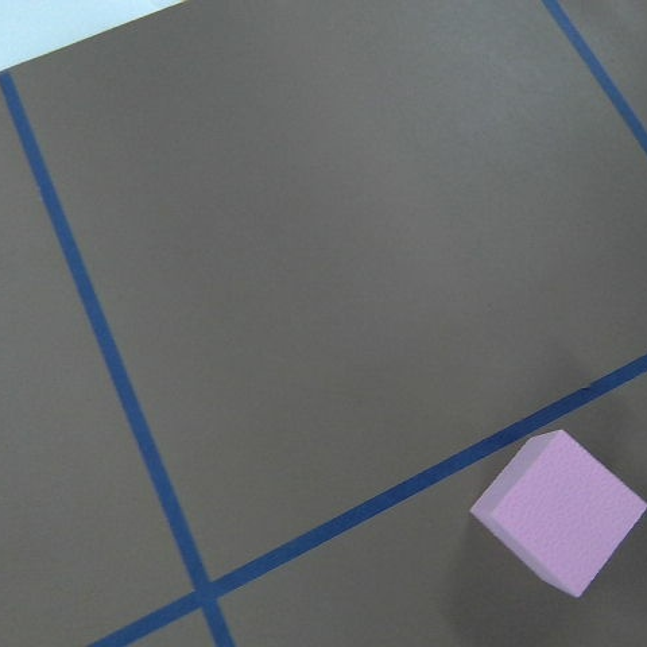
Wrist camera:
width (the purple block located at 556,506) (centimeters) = 7
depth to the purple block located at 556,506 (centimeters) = 34
